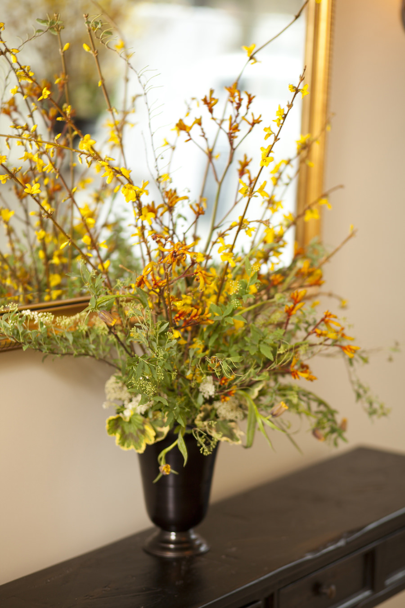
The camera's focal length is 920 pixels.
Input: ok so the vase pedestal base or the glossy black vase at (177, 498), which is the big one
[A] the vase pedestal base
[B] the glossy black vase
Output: B
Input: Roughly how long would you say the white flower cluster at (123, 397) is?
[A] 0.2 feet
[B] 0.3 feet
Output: B
